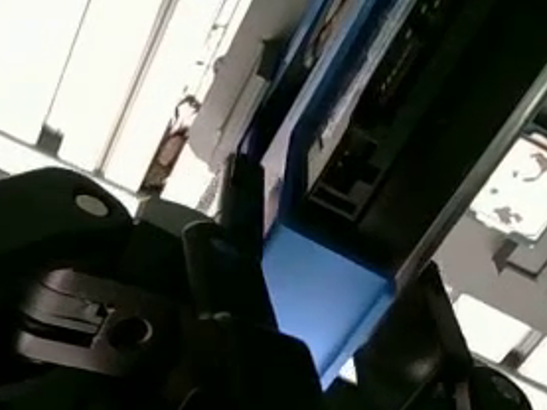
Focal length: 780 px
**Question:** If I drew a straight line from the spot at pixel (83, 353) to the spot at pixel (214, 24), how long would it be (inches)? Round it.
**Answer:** Best guess: 7 inches.

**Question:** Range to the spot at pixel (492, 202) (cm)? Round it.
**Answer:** About 26 centimeters from the camera.

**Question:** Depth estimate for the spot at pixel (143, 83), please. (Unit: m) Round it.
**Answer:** It's roughly 0.28 meters from the lens.

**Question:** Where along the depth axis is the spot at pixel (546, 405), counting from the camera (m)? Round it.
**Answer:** 0.32 meters.

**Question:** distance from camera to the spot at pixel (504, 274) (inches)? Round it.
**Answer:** About 11 inches from the camera.

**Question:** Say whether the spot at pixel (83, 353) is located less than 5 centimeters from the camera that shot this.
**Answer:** no

